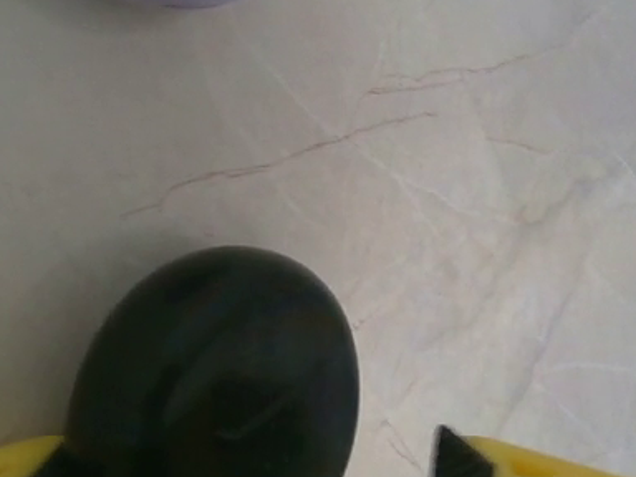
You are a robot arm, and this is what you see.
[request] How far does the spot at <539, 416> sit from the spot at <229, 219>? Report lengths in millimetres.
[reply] 116
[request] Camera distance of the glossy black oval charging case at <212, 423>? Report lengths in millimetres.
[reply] 80
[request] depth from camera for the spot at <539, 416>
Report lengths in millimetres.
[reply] 181
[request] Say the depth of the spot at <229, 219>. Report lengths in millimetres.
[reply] 107
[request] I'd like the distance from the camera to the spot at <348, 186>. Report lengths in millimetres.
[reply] 125
